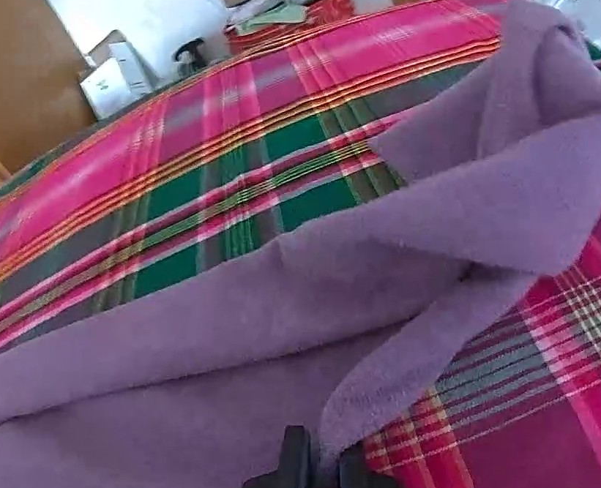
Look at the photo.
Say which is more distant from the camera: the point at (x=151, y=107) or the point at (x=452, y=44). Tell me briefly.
Farther: the point at (x=151, y=107)
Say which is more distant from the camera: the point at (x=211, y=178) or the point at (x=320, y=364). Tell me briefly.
Farther: the point at (x=211, y=178)
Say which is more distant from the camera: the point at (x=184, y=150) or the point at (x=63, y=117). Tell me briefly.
Farther: the point at (x=63, y=117)
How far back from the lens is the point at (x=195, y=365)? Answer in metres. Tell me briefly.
Depth: 0.159m.
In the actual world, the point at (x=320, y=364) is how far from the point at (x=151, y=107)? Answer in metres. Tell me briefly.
The distance is about 0.339m.
